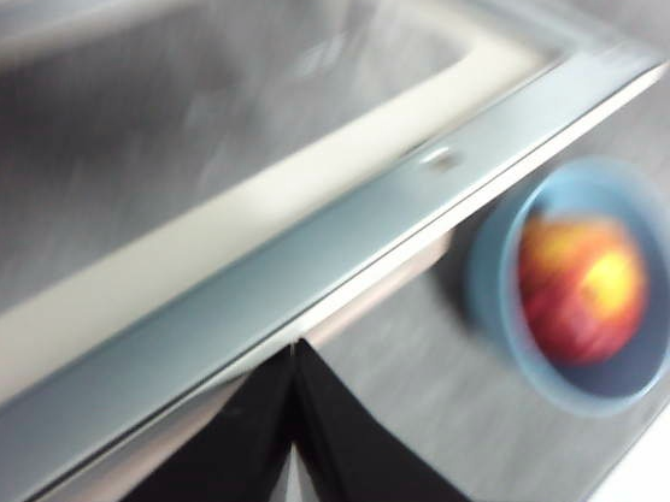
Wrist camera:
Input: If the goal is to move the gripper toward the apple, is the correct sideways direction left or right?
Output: right
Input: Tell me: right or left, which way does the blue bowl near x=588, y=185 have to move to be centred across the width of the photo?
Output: left
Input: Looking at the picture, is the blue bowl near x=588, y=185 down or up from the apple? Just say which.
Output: up
